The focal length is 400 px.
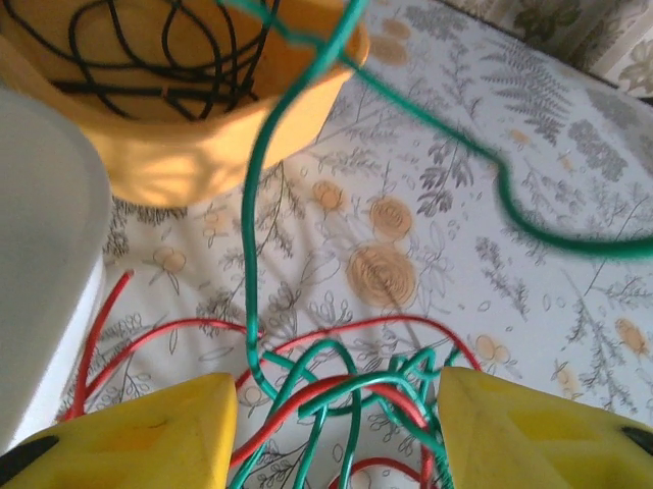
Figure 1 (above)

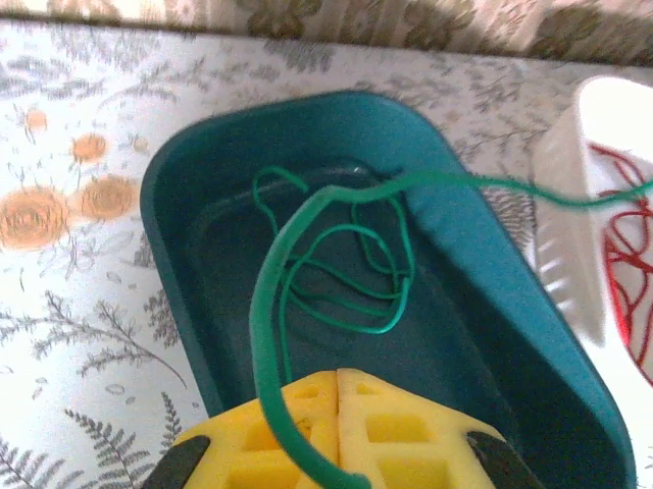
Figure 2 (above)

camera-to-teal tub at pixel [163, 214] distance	18.3 cm
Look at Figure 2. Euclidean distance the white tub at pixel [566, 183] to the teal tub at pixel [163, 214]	24.8 cm
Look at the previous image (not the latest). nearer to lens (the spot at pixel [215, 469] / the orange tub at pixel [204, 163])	the spot at pixel [215, 469]
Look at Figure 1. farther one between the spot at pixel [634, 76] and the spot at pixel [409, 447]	the spot at pixel [634, 76]
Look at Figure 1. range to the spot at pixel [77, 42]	23.2 cm
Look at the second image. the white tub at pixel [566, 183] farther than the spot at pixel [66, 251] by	4.5 cm
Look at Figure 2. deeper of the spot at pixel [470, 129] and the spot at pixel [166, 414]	the spot at pixel [470, 129]
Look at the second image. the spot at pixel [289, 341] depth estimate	22.0 cm
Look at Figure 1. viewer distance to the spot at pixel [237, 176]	19.5 cm
